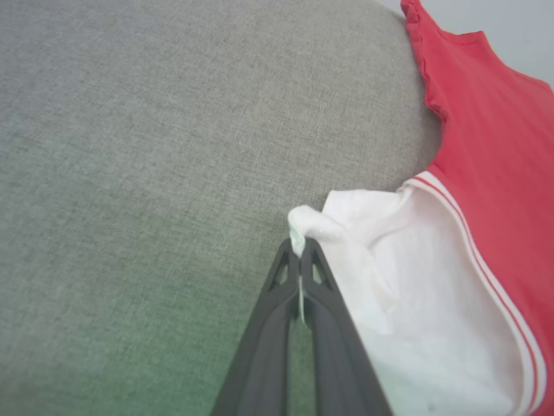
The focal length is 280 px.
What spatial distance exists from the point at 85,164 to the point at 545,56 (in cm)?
71.4

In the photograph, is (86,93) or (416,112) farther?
(416,112)

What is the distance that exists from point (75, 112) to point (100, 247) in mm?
74

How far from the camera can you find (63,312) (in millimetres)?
116

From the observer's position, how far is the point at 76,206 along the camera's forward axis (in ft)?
0.431

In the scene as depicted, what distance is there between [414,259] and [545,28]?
0.595 m

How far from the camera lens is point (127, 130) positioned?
0.151 m

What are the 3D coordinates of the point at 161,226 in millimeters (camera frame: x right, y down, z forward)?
(-52, 9, 134)

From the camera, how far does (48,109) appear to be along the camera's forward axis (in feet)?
0.490

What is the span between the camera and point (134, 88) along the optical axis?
0.164 m

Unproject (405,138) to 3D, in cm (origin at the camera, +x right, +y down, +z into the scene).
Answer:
(8.7, -4.8, 18.7)

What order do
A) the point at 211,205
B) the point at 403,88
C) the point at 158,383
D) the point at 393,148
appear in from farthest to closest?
the point at 403,88
the point at 393,148
the point at 211,205
the point at 158,383

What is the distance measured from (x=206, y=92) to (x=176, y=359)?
0.141 meters

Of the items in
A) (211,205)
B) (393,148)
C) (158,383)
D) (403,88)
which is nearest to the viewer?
(158,383)

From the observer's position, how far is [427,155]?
18.4 cm

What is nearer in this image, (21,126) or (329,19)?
(21,126)

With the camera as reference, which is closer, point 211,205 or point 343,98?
point 211,205

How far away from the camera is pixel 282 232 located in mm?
142

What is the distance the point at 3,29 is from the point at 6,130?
82 millimetres

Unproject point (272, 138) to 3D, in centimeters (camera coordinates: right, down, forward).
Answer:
(-0.3, -3.9, 16.5)

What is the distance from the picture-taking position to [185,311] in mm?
122

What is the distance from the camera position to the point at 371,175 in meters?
0.167
